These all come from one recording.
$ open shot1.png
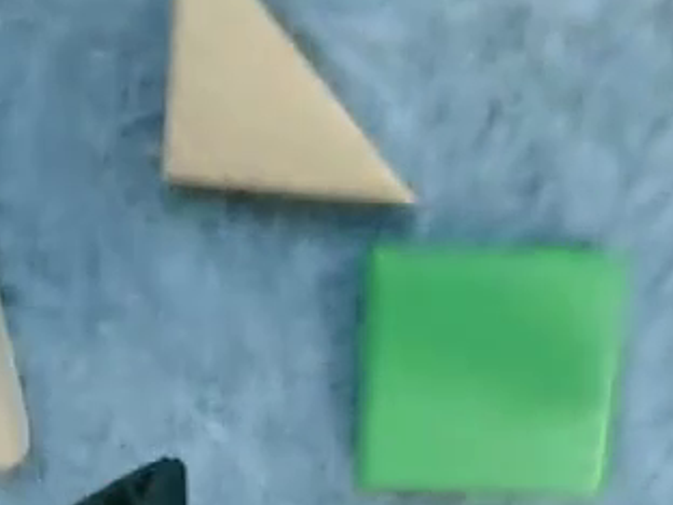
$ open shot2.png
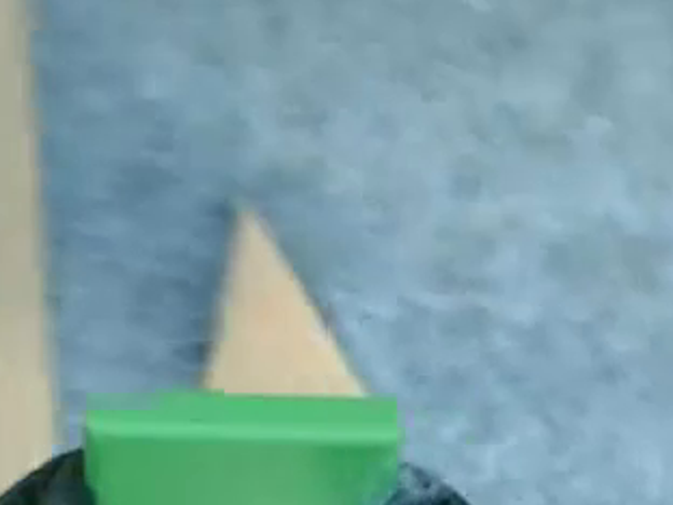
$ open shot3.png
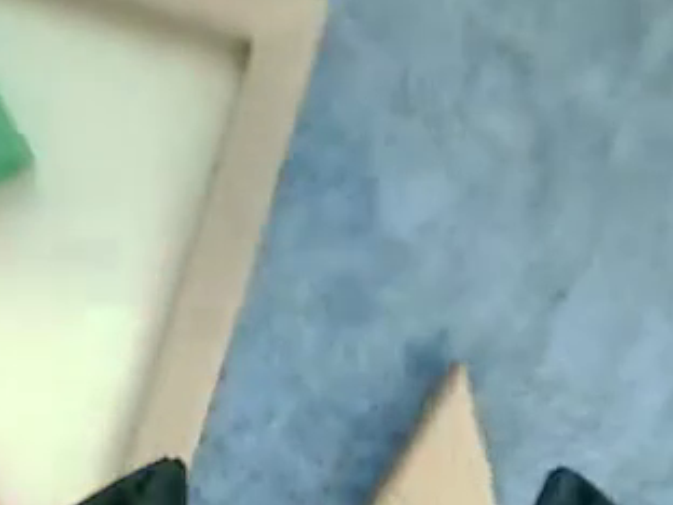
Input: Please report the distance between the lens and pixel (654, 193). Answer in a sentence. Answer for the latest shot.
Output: Measured from the camera, pixel (654, 193) is 7 inches away.
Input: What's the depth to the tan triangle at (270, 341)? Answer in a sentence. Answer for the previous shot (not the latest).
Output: The depth of the tan triangle at (270, 341) is 7 inches.
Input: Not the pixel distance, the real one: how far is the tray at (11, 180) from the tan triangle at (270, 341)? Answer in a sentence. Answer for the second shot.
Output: A string stretched from the tray at (11, 180) to the tan triangle at (270, 341) would measure 2 inches.
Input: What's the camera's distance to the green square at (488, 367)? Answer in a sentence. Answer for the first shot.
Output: Measured from the camera, the green square at (488, 367) is 5 inches away.
